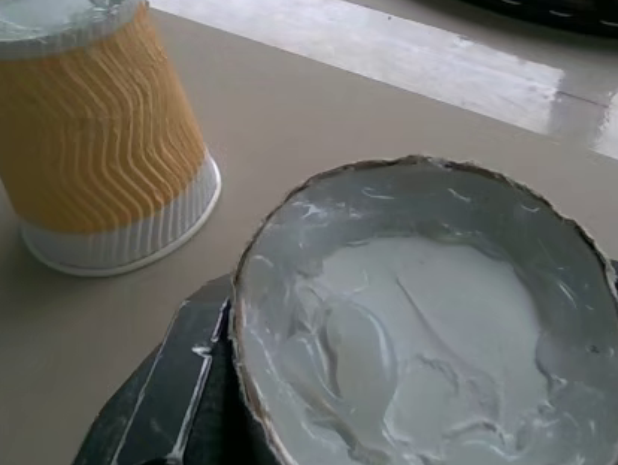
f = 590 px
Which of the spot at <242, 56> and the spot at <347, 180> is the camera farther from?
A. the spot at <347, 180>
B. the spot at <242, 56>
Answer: B
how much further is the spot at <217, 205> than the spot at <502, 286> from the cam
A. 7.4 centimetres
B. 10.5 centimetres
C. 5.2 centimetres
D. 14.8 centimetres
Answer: D
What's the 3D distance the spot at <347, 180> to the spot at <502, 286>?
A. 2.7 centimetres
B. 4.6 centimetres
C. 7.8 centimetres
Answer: A
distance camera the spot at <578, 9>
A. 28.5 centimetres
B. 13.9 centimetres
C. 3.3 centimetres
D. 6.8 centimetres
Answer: A
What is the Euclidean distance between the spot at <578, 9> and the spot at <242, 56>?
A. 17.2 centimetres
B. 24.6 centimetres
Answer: A
